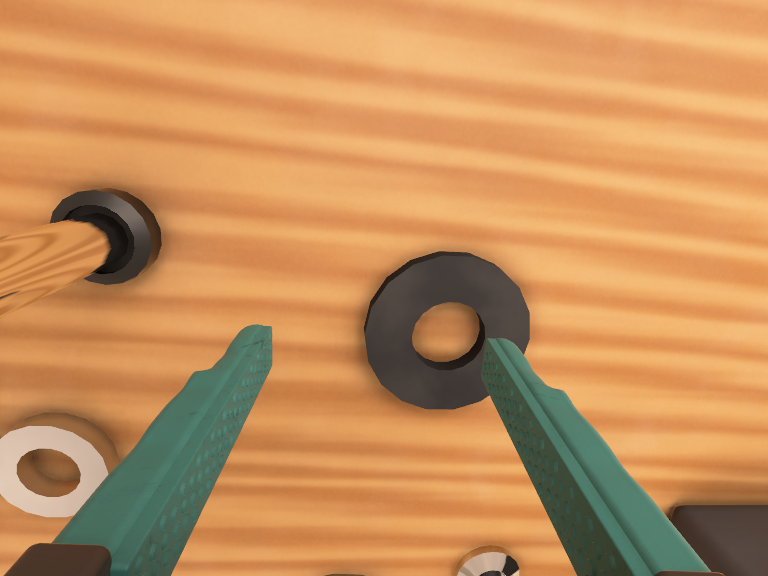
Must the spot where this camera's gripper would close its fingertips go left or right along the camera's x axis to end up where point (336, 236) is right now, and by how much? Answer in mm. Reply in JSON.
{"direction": "left", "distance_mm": 22}

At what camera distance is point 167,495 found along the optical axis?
0.265 feet

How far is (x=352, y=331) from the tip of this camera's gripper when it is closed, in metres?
0.070

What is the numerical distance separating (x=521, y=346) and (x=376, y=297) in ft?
0.277

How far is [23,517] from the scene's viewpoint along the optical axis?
25.2cm

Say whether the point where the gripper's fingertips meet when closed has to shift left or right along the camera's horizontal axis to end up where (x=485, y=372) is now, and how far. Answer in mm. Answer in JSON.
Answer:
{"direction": "right", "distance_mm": 40}

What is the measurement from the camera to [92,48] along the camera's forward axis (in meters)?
0.185

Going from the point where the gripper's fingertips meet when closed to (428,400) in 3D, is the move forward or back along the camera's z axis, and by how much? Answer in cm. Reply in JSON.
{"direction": "forward", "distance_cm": 7.4}

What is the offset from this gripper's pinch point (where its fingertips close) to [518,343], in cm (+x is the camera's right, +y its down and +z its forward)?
(7.5, 0.6, 6.8)

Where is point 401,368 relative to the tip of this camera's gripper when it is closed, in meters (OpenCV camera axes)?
(0.011, 0.019, 0.067)

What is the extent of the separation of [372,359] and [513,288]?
8.3cm

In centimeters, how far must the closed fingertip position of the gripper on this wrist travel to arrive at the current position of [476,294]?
7.9

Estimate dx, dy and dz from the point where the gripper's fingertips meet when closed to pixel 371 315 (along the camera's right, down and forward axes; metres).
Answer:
(-0.004, -0.010, 0.056)

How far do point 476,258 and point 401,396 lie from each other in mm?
86

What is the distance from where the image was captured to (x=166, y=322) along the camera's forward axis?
0.735 feet

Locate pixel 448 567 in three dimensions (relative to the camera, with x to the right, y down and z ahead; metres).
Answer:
(0.044, 0.190, 0.293)

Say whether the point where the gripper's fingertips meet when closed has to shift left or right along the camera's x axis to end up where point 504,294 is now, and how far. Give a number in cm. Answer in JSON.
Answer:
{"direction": "right", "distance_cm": 6.5}

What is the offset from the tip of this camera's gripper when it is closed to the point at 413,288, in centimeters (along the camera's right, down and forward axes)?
(1.7, -2.4, 5.3)

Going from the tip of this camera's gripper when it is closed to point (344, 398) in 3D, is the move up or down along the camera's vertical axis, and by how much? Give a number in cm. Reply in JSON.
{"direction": "down", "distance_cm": 3.9}

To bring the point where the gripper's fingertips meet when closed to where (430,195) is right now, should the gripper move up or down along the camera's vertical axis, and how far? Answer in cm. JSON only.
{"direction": "up", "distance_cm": 7.1}
